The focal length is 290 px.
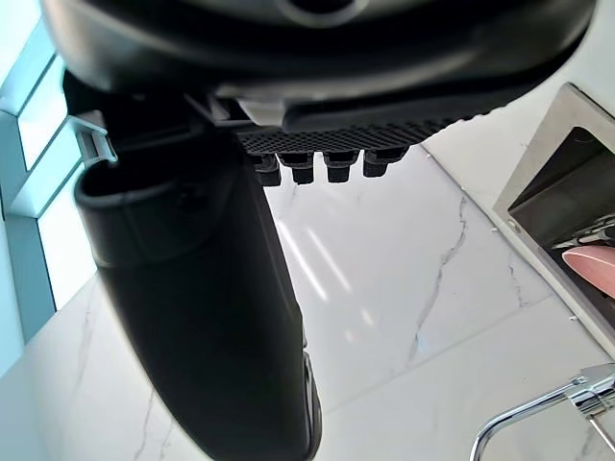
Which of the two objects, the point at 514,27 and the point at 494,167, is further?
the point at 494,167

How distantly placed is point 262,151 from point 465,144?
1.397 feet

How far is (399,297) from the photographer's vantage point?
65.0 cm

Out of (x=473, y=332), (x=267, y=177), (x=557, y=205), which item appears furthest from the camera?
(x=473, y=332)

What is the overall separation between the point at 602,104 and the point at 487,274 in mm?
485

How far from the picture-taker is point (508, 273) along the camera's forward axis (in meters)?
0.570

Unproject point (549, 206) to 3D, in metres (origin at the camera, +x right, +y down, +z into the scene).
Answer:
(0.310, -0.036, 0.379)

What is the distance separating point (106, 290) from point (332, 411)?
2.452 ft

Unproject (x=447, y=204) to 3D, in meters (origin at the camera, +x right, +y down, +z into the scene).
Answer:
(0.294, -0.065, 0.635)

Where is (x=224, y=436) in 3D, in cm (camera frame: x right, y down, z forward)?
(-1.9, 4.3, 6.1)

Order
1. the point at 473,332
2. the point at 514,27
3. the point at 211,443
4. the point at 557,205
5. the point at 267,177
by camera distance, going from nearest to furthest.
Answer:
the point at 514,27, the point at 211,443, the point at 267,177, the point at 557,205, the point at 473,332

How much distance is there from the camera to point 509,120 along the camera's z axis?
277 millimetres

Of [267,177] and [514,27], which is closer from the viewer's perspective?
[514,27]

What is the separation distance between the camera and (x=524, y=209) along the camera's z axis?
418mm

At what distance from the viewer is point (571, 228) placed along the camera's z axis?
1.229 feet

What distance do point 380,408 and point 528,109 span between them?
24.53 inches

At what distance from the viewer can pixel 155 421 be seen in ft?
2.822

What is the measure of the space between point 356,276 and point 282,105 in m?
0.670

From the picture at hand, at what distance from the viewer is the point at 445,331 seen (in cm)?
60.2

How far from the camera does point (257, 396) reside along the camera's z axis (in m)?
0.061

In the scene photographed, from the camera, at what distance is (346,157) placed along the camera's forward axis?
0.125m

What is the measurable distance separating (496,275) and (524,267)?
1.94 inches

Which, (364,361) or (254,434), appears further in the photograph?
(364,361)
